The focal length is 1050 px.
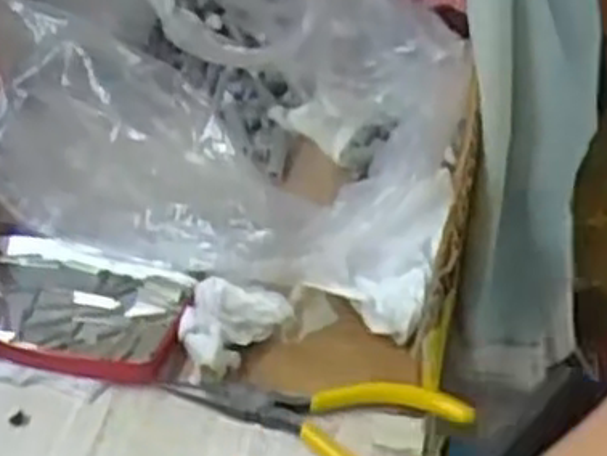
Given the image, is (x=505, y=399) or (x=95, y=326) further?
(x=505, y=399)

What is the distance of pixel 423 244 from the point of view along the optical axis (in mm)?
470

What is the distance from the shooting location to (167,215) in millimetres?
476

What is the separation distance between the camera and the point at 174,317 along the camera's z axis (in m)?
0.475

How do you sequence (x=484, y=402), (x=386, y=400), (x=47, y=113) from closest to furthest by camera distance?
(x=386, y=400), (x=47, y=113), (x=484, y=402)

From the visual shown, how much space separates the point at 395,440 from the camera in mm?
425

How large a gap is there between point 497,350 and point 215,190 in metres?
0.173

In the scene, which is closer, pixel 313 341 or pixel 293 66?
pixel 313 341

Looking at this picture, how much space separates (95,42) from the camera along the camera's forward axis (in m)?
0.489

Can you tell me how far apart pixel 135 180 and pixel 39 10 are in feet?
0.299

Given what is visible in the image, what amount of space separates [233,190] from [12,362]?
122 mm

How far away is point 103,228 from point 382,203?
0.129 metres

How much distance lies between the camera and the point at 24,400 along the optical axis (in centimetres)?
43.7

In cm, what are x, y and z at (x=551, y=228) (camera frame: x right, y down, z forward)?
(12.0, 0.0, 51.5)

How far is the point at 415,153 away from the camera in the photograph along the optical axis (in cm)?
47.3

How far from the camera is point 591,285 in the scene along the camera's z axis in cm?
89.9

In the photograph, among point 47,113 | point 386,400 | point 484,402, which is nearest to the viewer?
point 386,400

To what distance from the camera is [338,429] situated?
0.427 meters

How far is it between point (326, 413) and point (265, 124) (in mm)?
222

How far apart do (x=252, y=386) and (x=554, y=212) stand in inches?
6.99

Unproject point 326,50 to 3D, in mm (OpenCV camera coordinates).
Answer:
(13, -100, 593)

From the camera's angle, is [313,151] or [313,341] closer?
[313,341]

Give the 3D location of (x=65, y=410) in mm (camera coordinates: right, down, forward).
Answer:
(-100, 76, 433)
